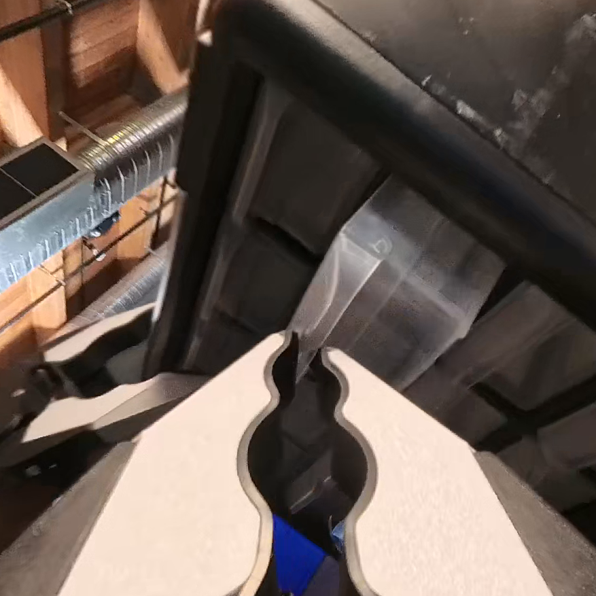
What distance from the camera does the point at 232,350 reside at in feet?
0.85

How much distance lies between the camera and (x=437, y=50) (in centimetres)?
16.0

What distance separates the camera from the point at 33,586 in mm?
66

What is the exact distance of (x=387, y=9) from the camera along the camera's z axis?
16.1 cm

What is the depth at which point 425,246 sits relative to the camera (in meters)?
0.15

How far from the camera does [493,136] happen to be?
147mm

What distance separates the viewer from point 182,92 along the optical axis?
3953mm

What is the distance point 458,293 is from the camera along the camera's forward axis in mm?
154
